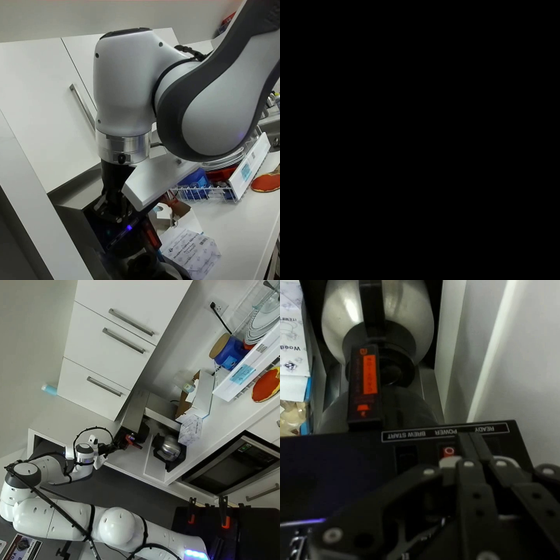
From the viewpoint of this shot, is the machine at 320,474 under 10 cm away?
no
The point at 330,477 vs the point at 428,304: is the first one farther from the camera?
no
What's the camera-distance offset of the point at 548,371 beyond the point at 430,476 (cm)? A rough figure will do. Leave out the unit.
17
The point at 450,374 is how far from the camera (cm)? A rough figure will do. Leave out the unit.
66
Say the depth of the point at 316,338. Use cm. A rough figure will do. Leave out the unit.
50
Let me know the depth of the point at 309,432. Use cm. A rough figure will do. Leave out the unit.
56
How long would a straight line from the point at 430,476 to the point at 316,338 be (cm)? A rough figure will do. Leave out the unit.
46
